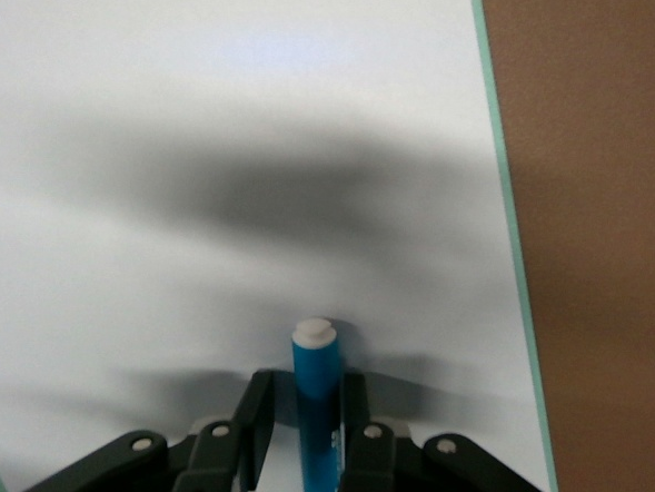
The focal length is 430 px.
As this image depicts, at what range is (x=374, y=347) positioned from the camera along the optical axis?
15.8 cm

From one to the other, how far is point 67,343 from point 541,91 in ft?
0.615

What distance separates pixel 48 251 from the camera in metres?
0.151

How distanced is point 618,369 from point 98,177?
0.202m

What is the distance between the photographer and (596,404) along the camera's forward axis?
0.542ft

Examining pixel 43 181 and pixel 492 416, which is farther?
pixel 492 416

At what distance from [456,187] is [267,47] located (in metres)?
0.076

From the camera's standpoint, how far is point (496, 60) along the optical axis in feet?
0.444

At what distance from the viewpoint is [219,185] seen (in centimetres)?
14.4

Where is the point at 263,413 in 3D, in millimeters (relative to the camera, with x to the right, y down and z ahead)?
(-21, 55, 141)

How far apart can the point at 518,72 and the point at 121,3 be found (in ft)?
0.412

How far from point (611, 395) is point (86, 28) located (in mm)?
226

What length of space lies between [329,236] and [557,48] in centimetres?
9.5

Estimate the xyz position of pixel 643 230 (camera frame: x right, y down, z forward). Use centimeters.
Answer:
(11.2, -0.5, 14.8)

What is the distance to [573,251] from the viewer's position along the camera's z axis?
0.150 metres

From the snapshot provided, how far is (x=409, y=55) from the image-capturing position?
13.4 centimetres

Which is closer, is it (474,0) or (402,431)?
(474,0)

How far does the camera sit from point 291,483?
0.173m

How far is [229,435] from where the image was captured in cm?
11.7

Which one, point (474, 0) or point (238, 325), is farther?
point (238, 325)

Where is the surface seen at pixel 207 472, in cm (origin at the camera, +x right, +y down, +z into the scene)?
(-2.7, 5.1, 9.7)
